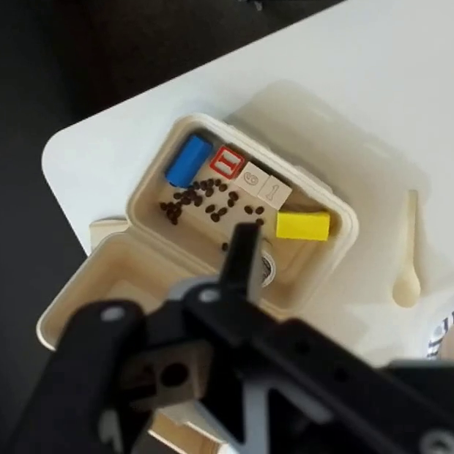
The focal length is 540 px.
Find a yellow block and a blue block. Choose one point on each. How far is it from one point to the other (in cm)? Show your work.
Yellow block: at (302, 225), depth ≈ 61.9 cm
Blue block: at (188, 160), depth ≈ 61.2 cm
Difference in the image plane ≈ 15.0 cm
Depth difference = 61.9 - 61.2 = 0.7 cm
Straight-line distance = √(difference in the image plane² + depth difference²) = √(15.0² + 0.7²) = 15.0 cm
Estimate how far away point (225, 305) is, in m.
0.111
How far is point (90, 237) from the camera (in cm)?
64.9
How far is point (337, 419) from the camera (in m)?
0.076
